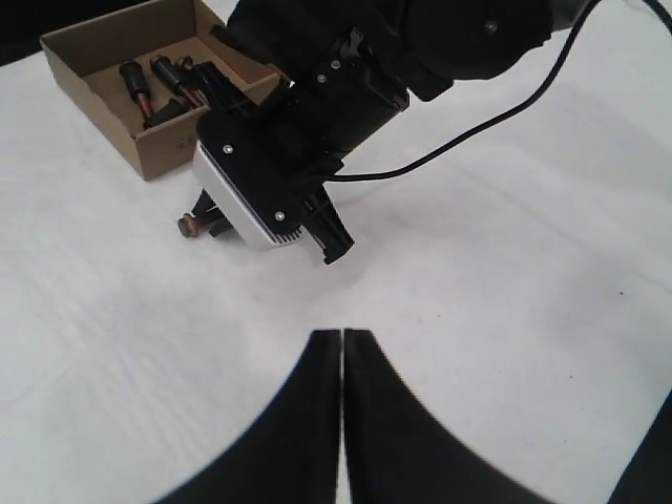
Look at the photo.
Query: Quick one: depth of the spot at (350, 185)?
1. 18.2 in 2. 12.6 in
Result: 1
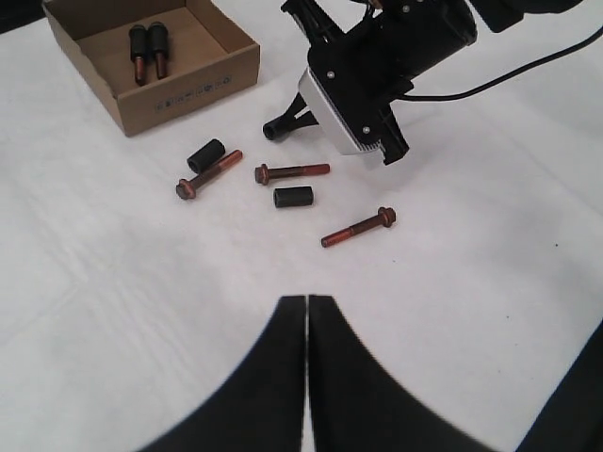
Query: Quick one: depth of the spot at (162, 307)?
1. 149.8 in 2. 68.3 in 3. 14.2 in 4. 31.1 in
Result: 3
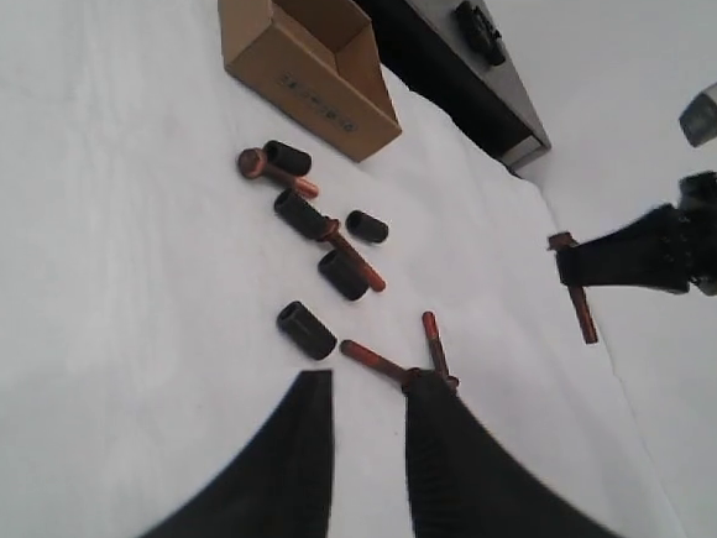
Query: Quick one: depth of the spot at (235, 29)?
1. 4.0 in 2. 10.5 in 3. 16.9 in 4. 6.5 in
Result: 3
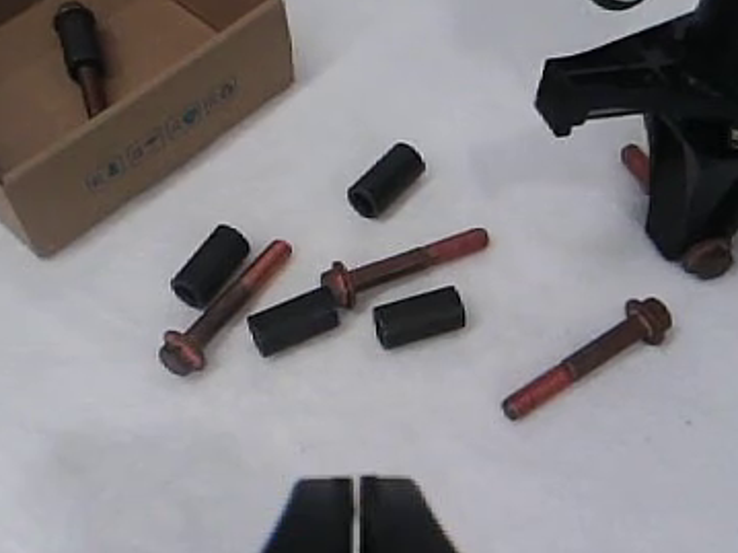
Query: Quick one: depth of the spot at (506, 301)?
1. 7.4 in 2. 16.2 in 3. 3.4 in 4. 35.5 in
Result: 2
